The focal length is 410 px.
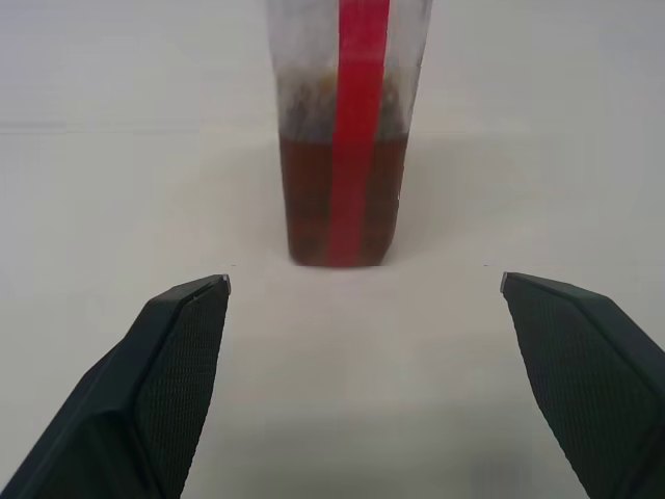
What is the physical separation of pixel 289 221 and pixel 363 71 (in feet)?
0.210

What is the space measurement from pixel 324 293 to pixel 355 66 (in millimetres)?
81

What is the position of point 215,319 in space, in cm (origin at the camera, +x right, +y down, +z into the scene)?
(-2.6, 1.5, 9.2)

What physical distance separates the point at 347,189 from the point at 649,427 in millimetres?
110

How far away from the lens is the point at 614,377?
6.5 cm

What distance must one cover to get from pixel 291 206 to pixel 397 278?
5.1 cm

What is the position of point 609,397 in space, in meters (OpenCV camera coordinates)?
(0.045, 0.023, 0.066)

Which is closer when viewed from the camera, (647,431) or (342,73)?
(647,431)

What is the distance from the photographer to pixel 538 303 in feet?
0.283

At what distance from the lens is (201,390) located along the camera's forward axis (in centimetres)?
8.1

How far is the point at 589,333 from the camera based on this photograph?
0.071 metres

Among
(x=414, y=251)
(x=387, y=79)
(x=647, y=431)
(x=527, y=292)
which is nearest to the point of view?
(x=647, y=431)

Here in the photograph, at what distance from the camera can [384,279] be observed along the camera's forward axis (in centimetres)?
16.5

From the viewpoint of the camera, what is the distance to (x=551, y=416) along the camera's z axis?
0.081 metres

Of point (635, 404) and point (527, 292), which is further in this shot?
point (527, 292)

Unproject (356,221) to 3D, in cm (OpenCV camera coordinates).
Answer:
(0.9, -1.2, 15.8)

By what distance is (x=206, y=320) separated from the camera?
85 mm

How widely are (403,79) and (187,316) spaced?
9.8 cm

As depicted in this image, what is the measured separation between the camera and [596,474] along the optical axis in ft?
0.224

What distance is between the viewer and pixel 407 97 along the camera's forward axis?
13.5 cm

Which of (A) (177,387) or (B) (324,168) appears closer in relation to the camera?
(A) (177,387)

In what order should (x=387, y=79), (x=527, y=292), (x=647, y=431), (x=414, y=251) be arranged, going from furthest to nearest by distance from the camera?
(x=414, y=251) → (x=387, y=79) → (x=527, y=292) → (x=647, y=431)

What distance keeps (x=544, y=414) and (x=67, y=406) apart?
8.6 centimetres
